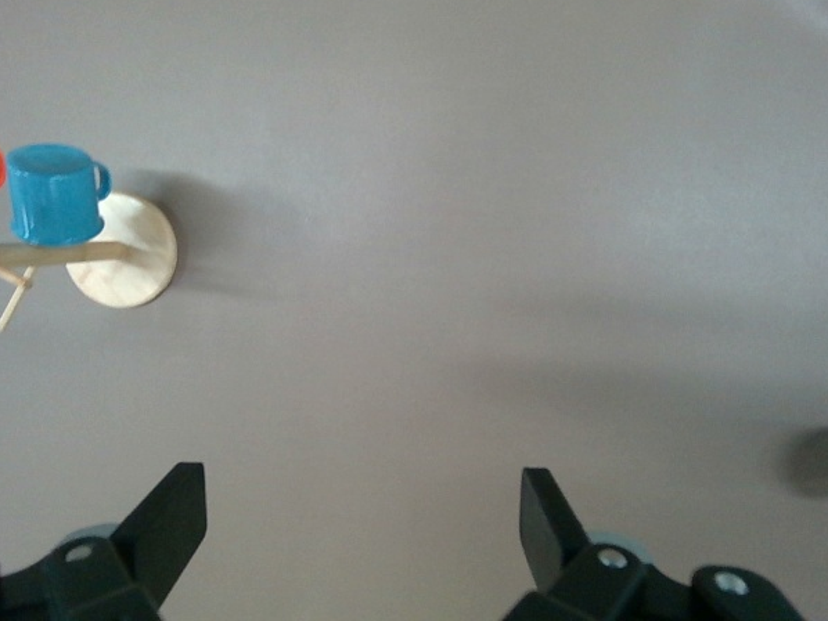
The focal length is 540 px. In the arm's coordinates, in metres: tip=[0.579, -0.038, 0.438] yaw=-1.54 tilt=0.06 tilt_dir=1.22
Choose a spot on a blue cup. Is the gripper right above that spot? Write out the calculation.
Blue cup: pixel (58, 186)
Going straight down, the gripper lands at: (412, 324)
Gap right in the picture ≈ -0.288 m
Gap up in the picture ≈ 0.142 m
Picture right, in the arm's axes = (cos(yaw), sin(yaw)) = (cos(-1.54), sin(-1.54)) = (0.031, -1.000)
Picture up, in the arm's axes = (-sin(yaw), cos(yaw)) = (1.000, 0.031)
Move = gap right · picture right + gap up · picture up = -0.288 · (0.031, -1.000) + 0.142 · (1.000, 0.031) = (0.133, 0.292) m
Target = tip + move = (0.579, -0.038) + (0.133, 0.292) = (0.712, 0.254) m
Length of the move = √(0.133² + 0.292²) = 0.321 m
Lined up (within 0.02 m)? 0.321 ≥ 0.02, so no
